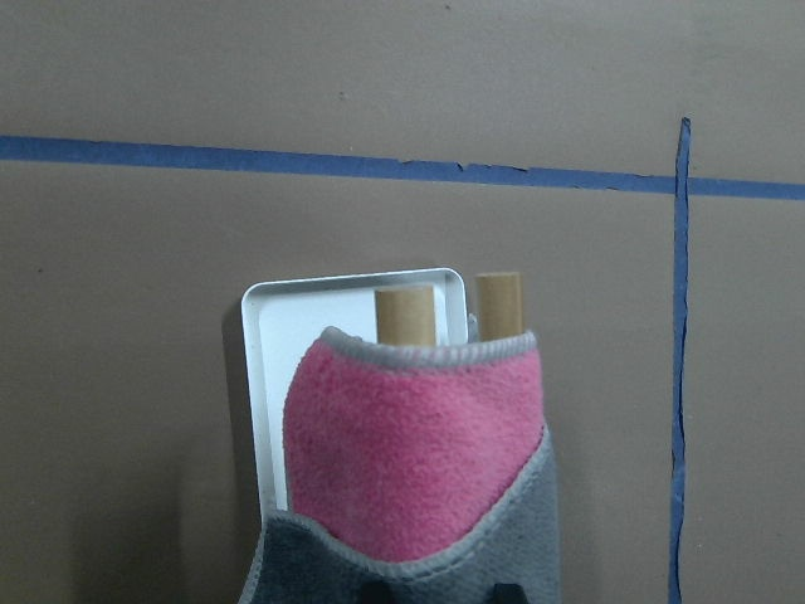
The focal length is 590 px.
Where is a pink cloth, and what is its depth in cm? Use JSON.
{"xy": [400, 453], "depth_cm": 15.2}
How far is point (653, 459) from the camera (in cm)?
33.5
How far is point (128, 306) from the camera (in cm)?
25.2
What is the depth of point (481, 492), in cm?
15.5
